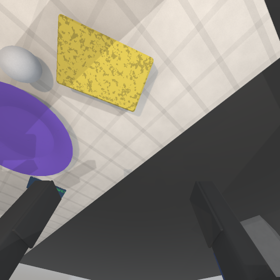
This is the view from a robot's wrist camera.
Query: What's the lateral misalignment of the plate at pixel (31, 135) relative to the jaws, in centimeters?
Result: 18.7 centimeters to the left to line up with the plate at pixel (31, 135).
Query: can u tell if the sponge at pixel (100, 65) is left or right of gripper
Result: Easy: left.
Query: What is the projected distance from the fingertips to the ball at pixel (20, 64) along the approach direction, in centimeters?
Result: Approx. 10.4 centimeters.
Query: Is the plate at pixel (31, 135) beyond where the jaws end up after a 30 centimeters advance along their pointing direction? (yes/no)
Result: no
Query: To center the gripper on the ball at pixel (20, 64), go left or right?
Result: Left, that's it.
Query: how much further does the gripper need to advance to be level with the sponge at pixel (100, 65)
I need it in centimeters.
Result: The sponge at pixel (100, 65): 11.1 centimeters.
